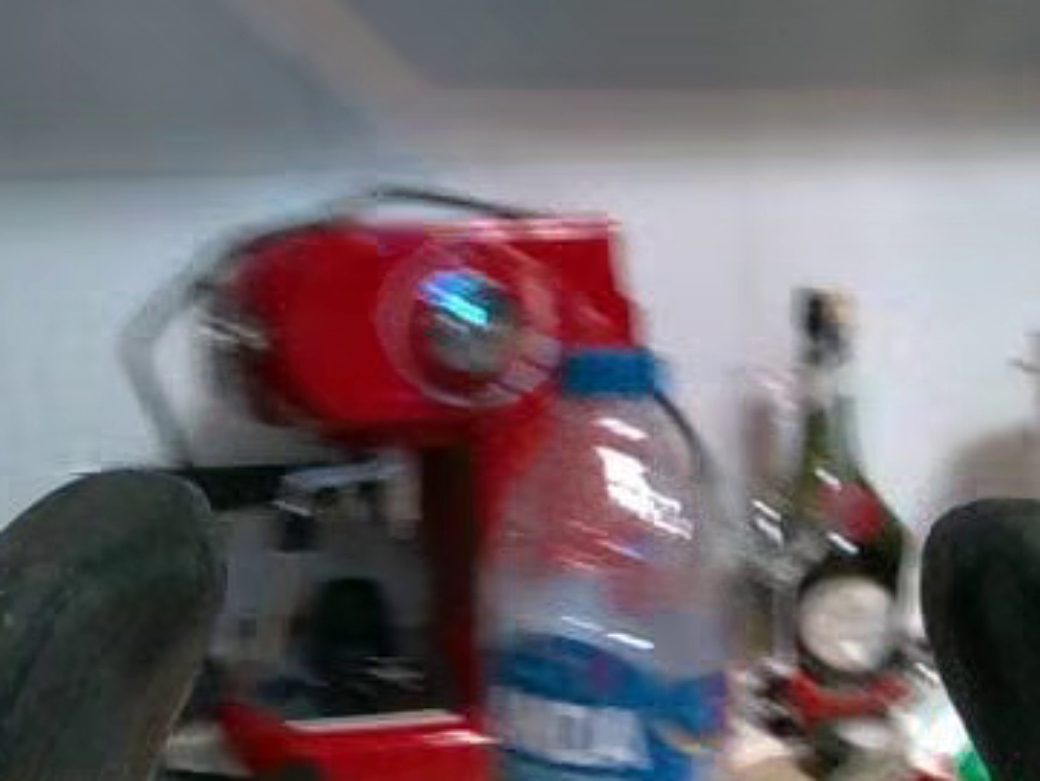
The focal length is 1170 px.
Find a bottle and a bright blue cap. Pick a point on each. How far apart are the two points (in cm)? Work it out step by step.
Bottle: pixel (606, 629), depth ≈ 28.6 cm
Bright blue cap: pixel (594, 370), depth ≈ 30.0 cm
Difference across the image ≈ 6.4 cm
Depth difference = 30.0 − 28.6 = 1.4 cm
Straight-line distance = √(difference across the image² + depth difference²) = √(6.4² + 1.4²) = 6.6 cm
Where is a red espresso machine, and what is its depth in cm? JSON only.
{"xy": [401, 341], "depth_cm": 53.5}
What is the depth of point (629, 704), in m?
0.285
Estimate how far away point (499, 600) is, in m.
0.302
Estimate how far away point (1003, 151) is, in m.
0.852
